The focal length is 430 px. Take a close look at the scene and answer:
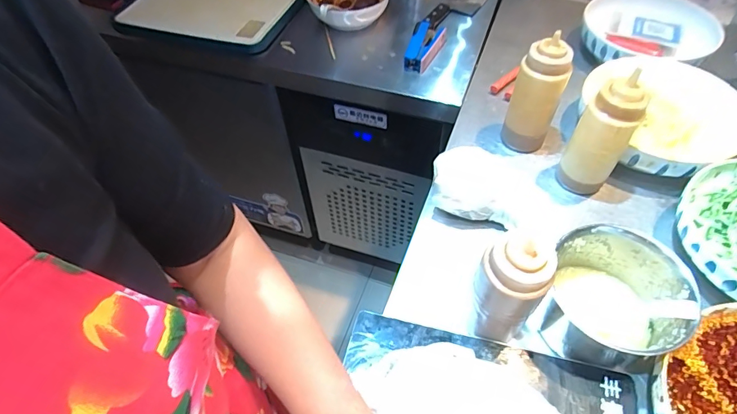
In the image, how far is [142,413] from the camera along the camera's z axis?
0.618 feet

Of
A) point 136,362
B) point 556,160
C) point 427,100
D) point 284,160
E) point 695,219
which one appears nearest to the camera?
point 136,362

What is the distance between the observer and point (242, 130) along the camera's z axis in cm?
104.0

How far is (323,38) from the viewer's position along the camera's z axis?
0.837 metres

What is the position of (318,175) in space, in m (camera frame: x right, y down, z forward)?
(-0.124, -0.077, 1.072)

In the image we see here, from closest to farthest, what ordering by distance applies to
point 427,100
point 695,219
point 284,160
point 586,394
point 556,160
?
1. point 586,394
2. point 695,219
3. point 556,160
4. point 427,100
5. point 284,160

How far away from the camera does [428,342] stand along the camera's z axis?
1.569 ft

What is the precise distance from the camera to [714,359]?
44.2 cm

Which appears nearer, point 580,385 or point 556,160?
point 580,385

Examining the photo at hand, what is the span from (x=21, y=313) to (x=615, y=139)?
0.592 m

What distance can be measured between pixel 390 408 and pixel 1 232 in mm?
390

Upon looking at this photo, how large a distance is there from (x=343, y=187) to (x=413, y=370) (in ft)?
2.156

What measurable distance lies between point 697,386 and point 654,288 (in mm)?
107

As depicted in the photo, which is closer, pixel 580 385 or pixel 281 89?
pixel 580 385

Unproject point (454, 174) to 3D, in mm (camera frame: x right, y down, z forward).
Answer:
(117, -44, 587)

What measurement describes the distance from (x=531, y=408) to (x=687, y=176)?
15.93 inches

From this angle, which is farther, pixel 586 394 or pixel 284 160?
pixel 284 160

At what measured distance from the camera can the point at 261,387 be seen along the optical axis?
17.63 inches

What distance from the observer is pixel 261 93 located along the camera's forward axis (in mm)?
895

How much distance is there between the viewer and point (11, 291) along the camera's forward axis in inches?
5.92

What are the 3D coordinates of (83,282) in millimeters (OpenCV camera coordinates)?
(-113, 30, 172)

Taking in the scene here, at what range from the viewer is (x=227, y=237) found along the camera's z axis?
14.15 inches

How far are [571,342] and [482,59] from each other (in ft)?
1.877
